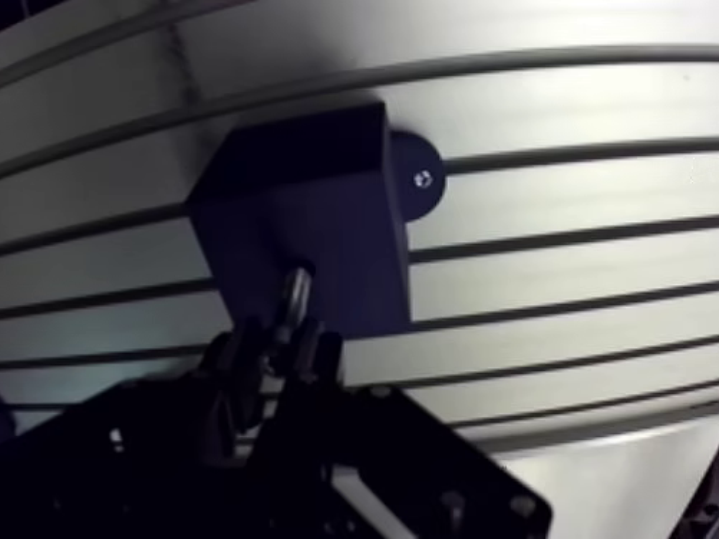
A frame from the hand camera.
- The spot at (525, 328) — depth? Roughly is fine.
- 32 cm
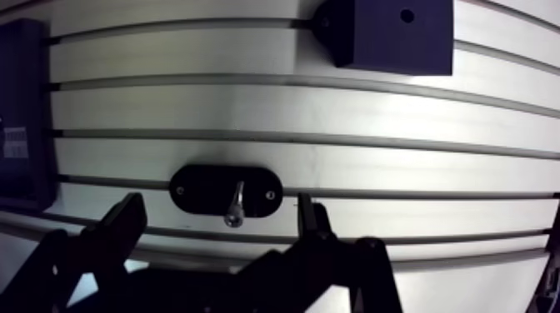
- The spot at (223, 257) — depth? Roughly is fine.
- 31 cm
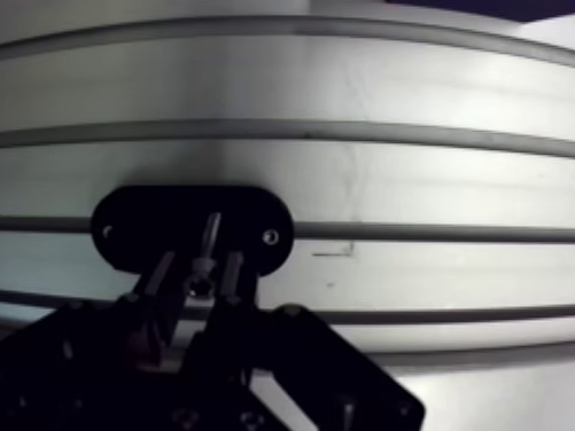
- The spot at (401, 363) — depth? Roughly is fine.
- 24 cm
